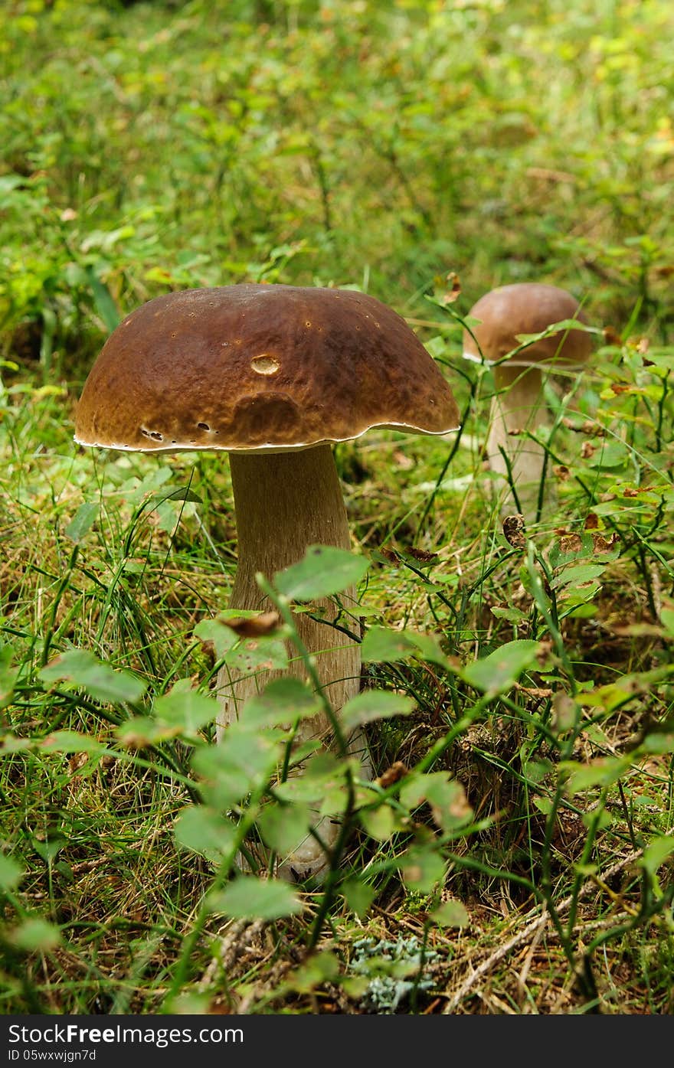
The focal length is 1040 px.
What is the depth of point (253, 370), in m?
0.304
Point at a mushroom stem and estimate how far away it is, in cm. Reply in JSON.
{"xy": [279, 543], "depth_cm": 36.5}
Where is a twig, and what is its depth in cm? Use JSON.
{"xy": [530, 930], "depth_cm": 30.9}
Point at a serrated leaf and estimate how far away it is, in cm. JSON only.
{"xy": [93, 677], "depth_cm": 24.9}
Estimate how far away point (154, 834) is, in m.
0.340
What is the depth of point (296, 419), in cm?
30.1
